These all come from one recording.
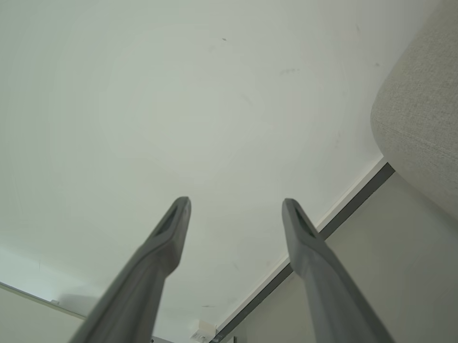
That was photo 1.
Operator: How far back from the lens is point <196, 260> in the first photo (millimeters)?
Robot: ~849 millimetres.
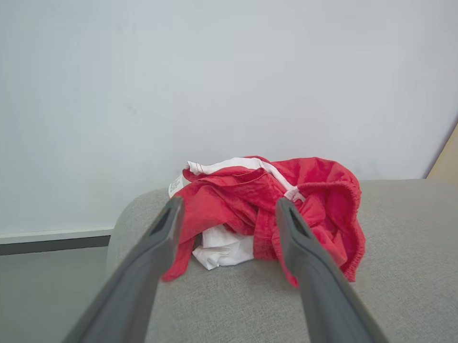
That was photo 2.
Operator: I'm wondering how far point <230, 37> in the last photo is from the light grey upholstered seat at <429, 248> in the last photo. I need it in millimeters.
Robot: ~589 millimetres.
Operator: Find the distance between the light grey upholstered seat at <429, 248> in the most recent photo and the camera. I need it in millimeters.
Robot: ~328 millimetres.
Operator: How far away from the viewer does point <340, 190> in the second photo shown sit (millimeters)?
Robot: ~250 millimetres.
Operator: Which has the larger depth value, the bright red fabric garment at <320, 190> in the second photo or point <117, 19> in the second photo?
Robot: Point <117, 19> in the second photo.
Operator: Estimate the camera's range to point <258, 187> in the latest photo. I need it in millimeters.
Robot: ~253 millimetres.
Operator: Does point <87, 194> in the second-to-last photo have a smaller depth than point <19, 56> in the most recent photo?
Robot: No.
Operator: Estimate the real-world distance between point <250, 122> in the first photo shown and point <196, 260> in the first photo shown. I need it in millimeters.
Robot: ~541 millimetres.
